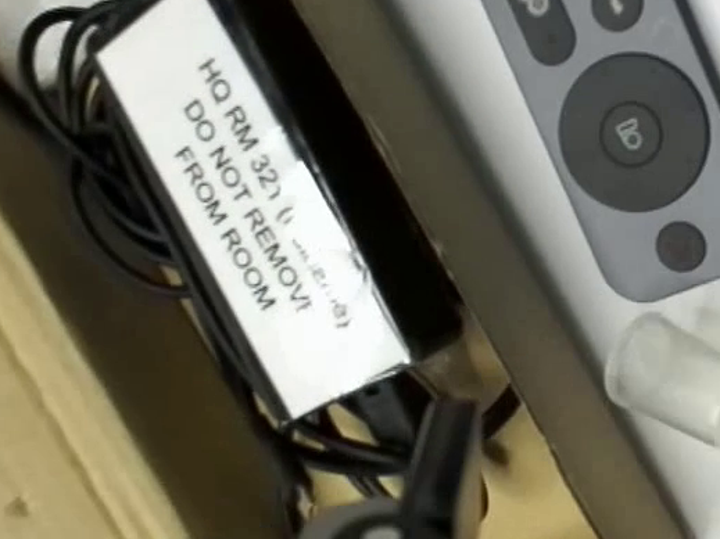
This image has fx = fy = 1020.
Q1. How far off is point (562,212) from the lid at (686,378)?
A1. 5.5 cm

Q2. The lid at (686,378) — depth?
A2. 25.8 cm

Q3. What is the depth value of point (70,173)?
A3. 31.9 cm

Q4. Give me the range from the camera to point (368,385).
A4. 25.3 cm

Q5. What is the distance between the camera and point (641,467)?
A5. 26.7 cm

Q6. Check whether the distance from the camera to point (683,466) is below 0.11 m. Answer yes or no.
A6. No

